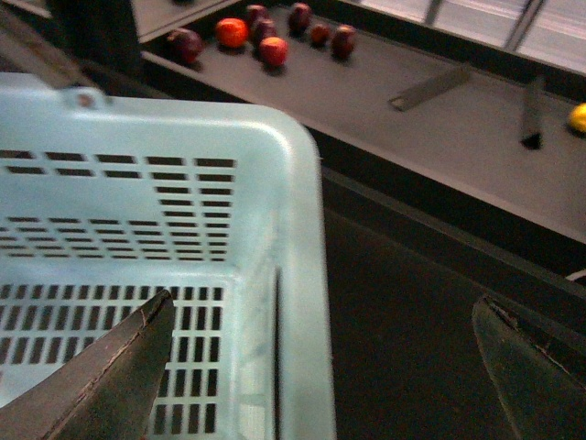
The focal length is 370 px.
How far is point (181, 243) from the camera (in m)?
0.32
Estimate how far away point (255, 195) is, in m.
0.24
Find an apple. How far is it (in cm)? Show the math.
Location: (186, 45)
Opposite edges: (175, 55), (195, 32)
Size in pixels = √((195 - 175)² + (55 - 32)²) = 30 px
True size ≈ 7.7 cm
Depth = focal length × true size / size in pixels = 370 × 7.7 / 30 = 95.0 cm
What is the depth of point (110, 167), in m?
0.23
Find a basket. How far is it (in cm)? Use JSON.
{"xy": [133, 197], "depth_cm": 25.8}
